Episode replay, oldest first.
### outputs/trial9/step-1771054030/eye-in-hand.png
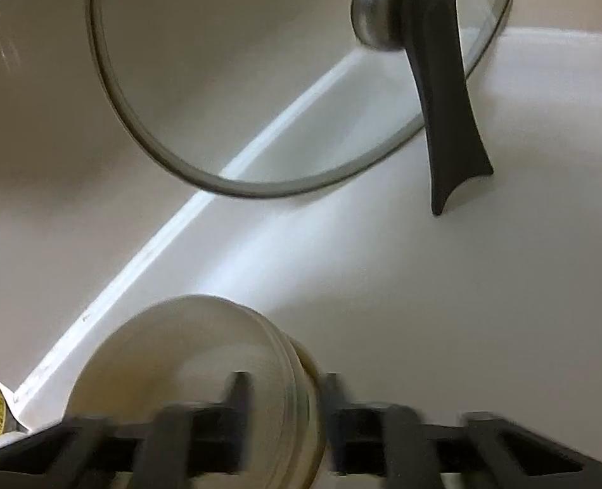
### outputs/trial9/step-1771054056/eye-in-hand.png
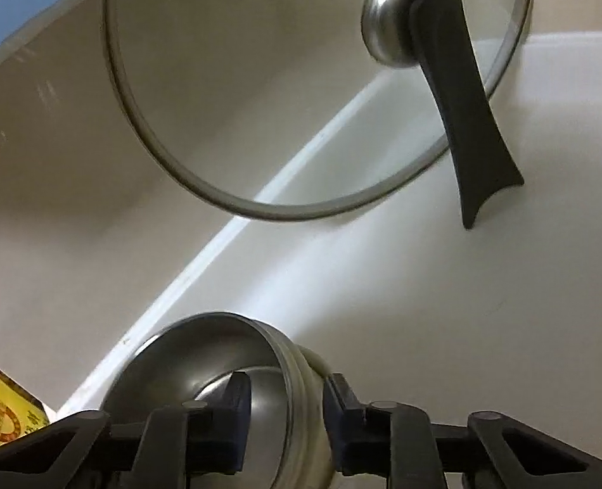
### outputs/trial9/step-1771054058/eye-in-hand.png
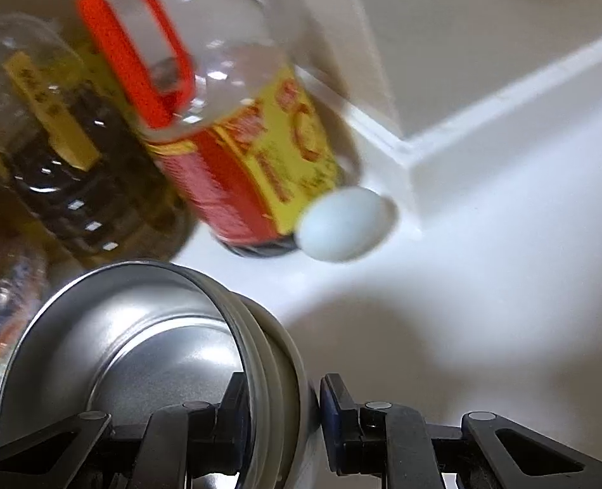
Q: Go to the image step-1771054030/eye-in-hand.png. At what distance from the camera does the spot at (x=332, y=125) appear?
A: 0.414 m from the camera.
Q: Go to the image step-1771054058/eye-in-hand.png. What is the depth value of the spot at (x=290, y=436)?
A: 0.118 m.
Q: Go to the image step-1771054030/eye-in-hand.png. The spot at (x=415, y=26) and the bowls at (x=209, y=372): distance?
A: It comes to 0.201 m.
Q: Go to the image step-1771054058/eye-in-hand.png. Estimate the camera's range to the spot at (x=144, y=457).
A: Depth: 0.072 m.
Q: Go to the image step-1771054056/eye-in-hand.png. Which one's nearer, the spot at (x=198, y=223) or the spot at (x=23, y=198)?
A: Closer: the spot at (x=23, y=198)
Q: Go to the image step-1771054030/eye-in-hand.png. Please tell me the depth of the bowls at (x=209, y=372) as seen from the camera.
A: It's roughly 0.182 m from the lens.
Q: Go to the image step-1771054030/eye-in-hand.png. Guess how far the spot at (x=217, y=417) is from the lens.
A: The spot at (x=217, y=417) sits about 0.095 m away.
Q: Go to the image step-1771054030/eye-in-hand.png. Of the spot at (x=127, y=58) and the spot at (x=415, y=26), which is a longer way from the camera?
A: I'd go with the spot at (x=127, y=58).
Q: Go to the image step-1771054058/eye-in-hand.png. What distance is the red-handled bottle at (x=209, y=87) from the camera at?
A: Estimated at 0.266 m.
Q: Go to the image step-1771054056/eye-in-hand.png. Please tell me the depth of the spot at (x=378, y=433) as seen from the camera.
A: It's about 0.093 m away.
